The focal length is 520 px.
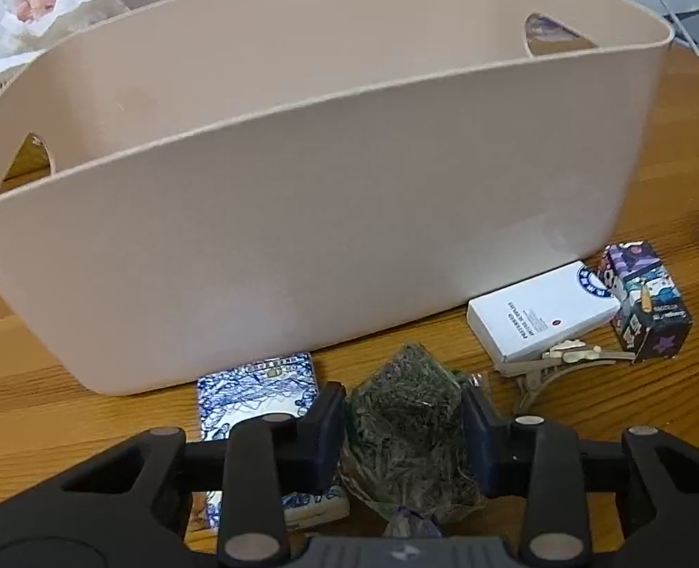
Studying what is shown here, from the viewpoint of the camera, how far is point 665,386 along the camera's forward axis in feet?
0.610

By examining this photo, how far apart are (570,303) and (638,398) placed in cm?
5.1

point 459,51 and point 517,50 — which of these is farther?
point 459,51

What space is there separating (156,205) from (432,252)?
0.098 meters

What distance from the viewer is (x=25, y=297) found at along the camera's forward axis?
0.508ft

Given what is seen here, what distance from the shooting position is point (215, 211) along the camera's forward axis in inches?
5.81

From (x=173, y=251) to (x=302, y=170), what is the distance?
48mm

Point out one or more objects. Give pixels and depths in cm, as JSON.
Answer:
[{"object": "purple patterned box", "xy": [648, 299], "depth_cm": 18.9}, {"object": "green dried-herb packet", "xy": [409, 431], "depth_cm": 13.9}, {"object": "blue-white packet", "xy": [260, 395], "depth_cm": 18.7}, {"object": "wooden clip", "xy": [570, 356], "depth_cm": 18.3}, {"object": "beige plastic bin", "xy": [299, 206], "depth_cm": 15.5}, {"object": "white box", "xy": [545, 310], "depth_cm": 20.6}]

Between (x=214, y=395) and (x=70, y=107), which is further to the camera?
(x=70, y=107)

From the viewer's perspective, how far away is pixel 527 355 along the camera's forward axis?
0.645 feet

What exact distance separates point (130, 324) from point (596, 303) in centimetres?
18.7

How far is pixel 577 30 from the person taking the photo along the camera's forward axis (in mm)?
230

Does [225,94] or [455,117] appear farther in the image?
[225,94]

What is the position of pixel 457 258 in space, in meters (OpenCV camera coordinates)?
(0.041, -0.010, 0.195)

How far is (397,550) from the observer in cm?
6.1

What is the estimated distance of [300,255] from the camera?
17.0 cm

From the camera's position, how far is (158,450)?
8.9cm

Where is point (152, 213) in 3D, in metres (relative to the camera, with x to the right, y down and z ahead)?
(-0.057, -0.020, 0.142)
